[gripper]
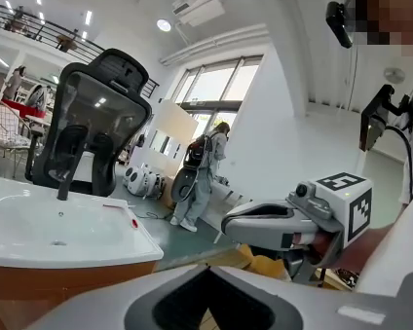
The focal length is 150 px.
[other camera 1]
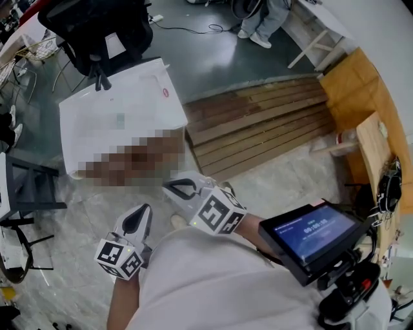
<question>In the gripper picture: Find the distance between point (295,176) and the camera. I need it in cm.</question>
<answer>209</answer>
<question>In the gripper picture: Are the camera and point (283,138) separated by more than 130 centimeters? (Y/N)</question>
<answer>Y</answer>
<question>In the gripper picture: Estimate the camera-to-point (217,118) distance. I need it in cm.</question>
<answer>405</answer>
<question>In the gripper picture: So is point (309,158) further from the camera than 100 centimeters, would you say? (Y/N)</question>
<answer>Y</answer>
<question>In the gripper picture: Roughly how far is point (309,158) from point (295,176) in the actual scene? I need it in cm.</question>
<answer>35</answer>
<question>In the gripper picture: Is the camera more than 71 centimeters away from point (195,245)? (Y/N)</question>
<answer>Y</answer>
